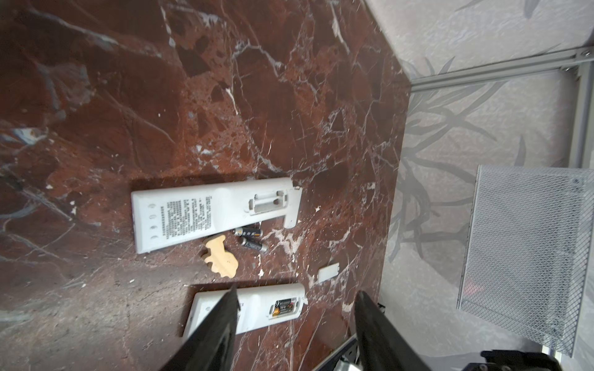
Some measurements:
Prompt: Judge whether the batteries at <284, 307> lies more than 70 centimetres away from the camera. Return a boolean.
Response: false

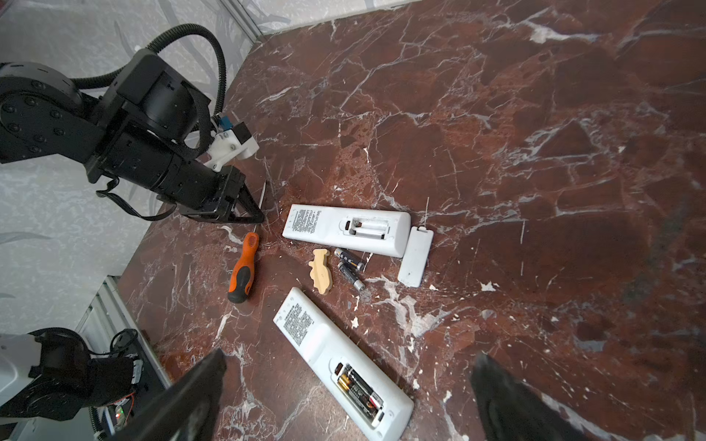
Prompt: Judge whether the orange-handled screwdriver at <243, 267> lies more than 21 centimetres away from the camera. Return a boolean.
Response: true

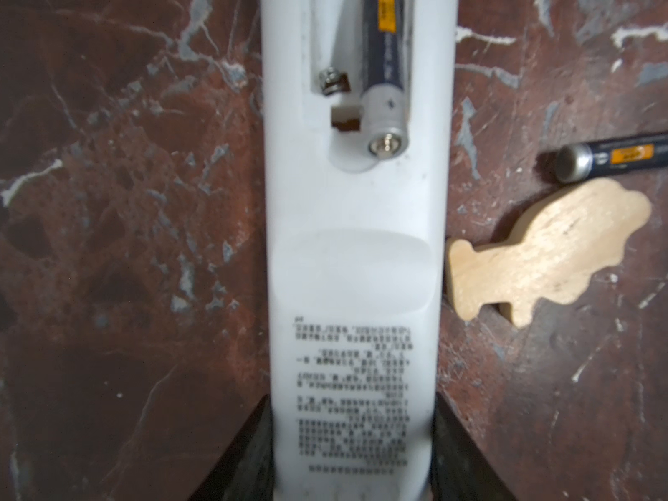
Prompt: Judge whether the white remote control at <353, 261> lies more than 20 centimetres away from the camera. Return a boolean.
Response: false

